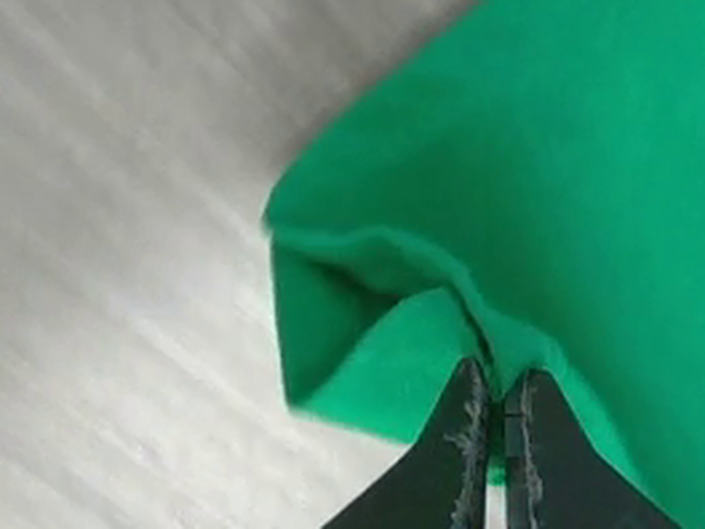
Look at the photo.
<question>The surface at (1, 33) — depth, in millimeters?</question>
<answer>203 millimeters.</answer>
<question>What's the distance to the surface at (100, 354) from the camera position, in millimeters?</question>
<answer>233 millimeters.</answer>
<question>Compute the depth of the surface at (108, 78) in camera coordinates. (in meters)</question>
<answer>0.208 meters.</answer>
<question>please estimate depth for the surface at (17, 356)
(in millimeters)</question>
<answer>231 millimeters.</answer>
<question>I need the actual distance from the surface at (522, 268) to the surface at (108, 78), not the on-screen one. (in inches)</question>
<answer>3.7 inches.</answer>
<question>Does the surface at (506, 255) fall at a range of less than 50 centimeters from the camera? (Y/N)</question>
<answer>Y.</answer>
